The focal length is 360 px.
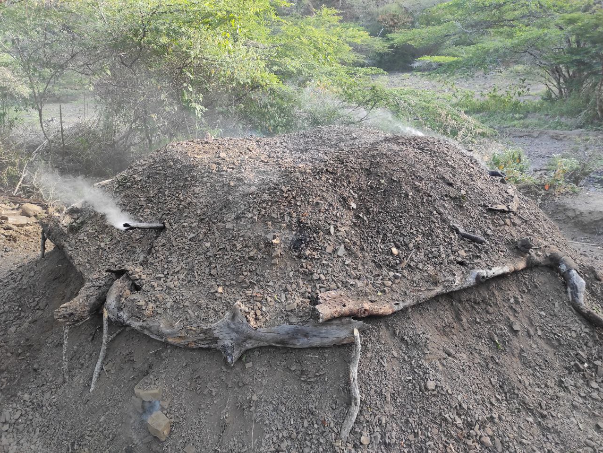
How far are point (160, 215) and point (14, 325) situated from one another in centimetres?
134

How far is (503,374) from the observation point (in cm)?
222

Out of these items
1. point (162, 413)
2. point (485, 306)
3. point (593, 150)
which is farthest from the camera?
point (593, 150)

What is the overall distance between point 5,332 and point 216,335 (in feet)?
5.97

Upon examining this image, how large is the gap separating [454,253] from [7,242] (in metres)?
4.33

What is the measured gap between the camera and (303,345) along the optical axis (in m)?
2.07

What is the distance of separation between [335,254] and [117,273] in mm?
1503

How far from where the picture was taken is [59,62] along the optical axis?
461cm

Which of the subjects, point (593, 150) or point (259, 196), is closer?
point (259, 196)

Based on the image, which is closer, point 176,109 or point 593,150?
point 176,109

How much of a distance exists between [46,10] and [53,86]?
0.92 meters

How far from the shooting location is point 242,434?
1893 mm

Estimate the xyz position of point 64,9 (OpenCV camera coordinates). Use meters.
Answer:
(-2.90, -2.65, 4.43)

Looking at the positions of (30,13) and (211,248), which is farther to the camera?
(30,13)

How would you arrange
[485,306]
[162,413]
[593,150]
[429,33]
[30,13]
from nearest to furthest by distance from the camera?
[162,413], [485,306], [30,13], [593,150], [429,33]

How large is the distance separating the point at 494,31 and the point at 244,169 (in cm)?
1139

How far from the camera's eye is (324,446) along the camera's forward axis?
72.2 inches

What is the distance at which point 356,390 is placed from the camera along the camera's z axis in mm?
1927

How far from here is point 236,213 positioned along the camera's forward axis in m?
2.61

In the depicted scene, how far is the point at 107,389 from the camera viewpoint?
220cm

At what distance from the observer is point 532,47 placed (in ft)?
32.3

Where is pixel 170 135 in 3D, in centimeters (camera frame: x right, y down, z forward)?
(-198, -137, 546)

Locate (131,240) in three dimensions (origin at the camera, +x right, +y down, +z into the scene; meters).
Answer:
(-1.30, 0.11, 2.76)
